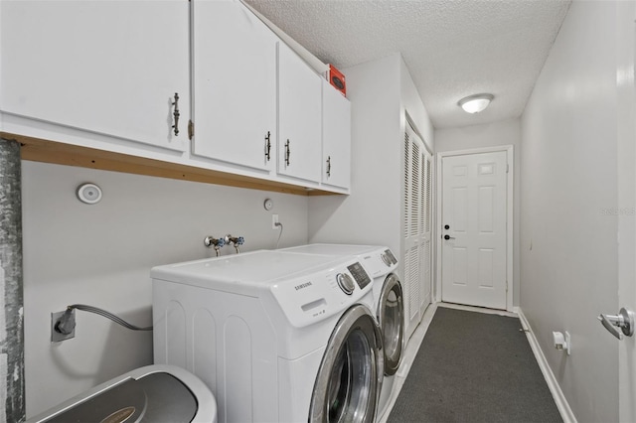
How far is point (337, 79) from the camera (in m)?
2.137
